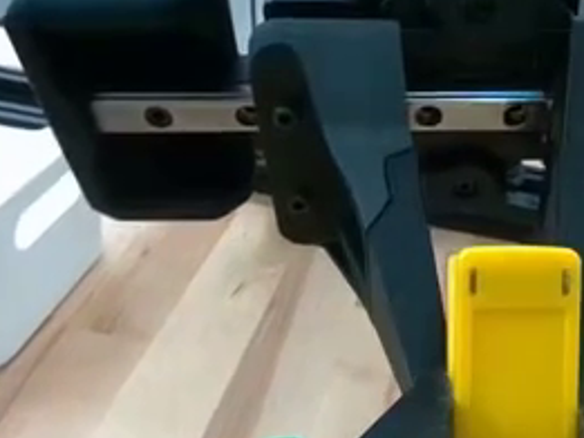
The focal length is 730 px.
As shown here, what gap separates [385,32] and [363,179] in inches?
1.30

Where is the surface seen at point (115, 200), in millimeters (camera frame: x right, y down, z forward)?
(-40, -4, 183)

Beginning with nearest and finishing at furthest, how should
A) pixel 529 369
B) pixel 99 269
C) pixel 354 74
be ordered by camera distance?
pixel 529 369 → pixel 354 74 → pixel 99 269

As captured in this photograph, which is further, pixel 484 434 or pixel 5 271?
pixel 5 271

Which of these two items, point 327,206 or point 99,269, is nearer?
point 327,206

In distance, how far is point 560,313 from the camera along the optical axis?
0.092 metres

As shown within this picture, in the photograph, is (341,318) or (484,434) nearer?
(484,434)

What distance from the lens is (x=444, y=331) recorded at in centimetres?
12.9

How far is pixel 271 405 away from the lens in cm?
33.1

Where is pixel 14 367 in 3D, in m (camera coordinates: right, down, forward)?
(-0.121, 0.067, 0.349)

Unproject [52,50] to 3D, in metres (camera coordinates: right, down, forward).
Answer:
(-0.046, -0.033, 0.161)

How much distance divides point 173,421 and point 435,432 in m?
0.259

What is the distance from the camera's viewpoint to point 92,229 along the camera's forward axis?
40.0 centimetres

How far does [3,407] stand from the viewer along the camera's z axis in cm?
33.0

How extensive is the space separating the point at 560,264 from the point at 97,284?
0.337 m

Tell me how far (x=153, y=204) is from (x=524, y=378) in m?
0.115

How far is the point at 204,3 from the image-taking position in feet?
0.522

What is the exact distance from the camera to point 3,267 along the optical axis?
12.82 inches

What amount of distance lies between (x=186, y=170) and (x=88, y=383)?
0.192 m

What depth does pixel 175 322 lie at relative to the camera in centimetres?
37.8

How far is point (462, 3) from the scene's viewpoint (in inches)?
6.43

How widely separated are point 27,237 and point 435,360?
0.257m

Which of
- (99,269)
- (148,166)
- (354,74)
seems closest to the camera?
(354,74)
